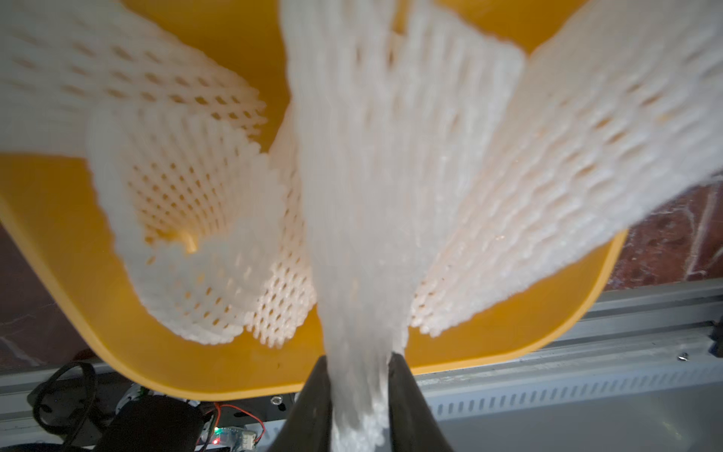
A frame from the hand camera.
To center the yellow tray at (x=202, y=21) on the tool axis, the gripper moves 2.1 inches left and 4.2 inches up.
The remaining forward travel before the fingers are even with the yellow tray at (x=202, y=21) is 1.6 inches.
